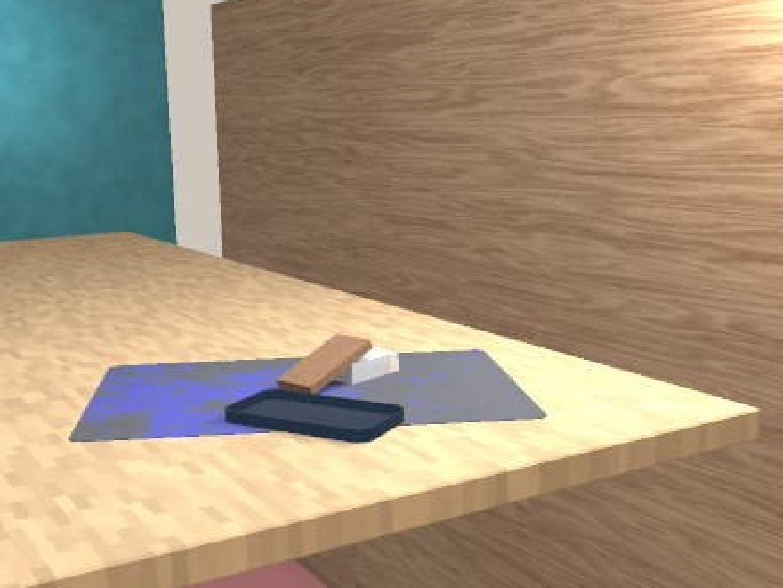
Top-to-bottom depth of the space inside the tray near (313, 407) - 1.0 centimetres
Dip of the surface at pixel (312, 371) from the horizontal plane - 19 deg
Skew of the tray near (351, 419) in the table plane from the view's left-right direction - 27 deg
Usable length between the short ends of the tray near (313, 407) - 14.6 centimetres
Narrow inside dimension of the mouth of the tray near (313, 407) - 7.6 centimetres
